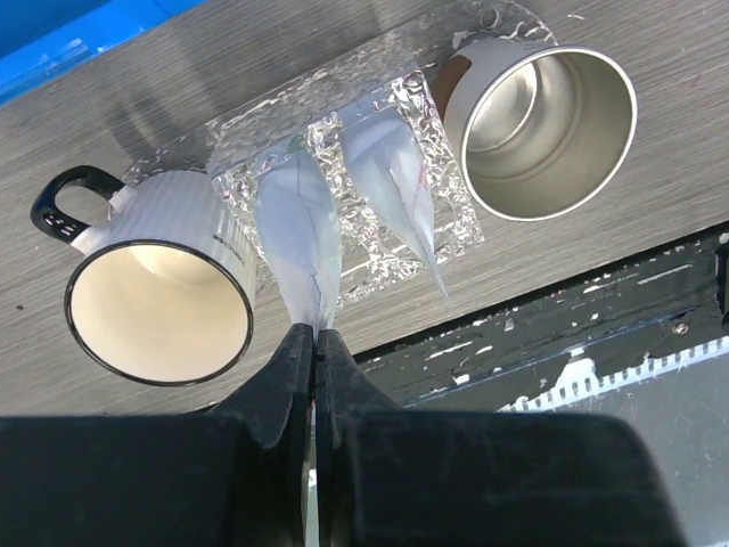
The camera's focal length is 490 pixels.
Give me the range from the camera to the surface at x=374, y=349. Report lengths in meters. Answer in JSON. -> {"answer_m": 0.395}
Which is the more distant of the surface at x=40, y=352 and the surface at x=196, y=114? Answer in JSON. -> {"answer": "surface at x=40, y=352"}
How far from the camera would you say the surface at x=369, y=218 is? Report lengths in meters. Answer in JSON. -> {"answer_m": 0.234}
I'd like to know the distance between the surface at x=534, y=29 and the surface at x=409, y=45. Report lengths in meters. Answer in JSON. -> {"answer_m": 0.070}
Is the surface at x=519, y=182 less than 0.5 m from the camera? Answer in JSON. -> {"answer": true}
How far is the surface at x=409, y=45 from where the picture was taken? Report lengths in meters. Answer in JSON. -> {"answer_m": 0.274}
Give me the depth of the surface at x=534, y=29. Report lengths in meters. Answer in JSON. -> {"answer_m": 0.279}
Estimate the real-world distance between the surface at x=40, y=352 and the surface at x=374, y=349. Report lengths in meters. Answer in JSON. -> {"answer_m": 0.256}
